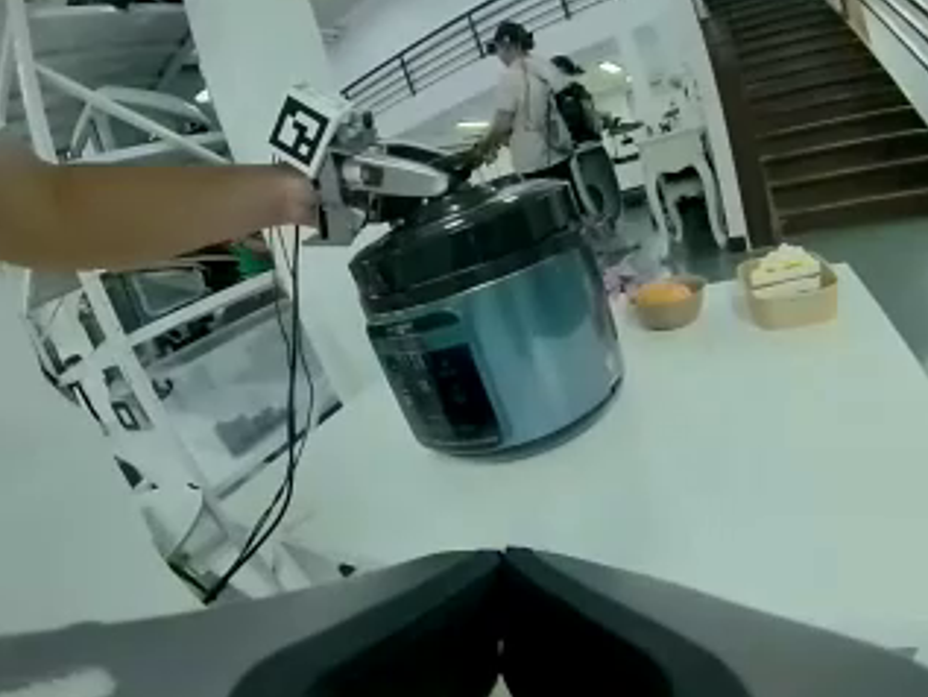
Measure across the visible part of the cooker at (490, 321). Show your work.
Physical size ~ 22.2 cm
Opposite edges: (380, 363), (602, 280)
Size in the image = sqrt((602 - 380)**2 + (363 - 280)**2) = 237 px
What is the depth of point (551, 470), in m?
0.41
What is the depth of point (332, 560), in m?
0.41
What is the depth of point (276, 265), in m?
1.10
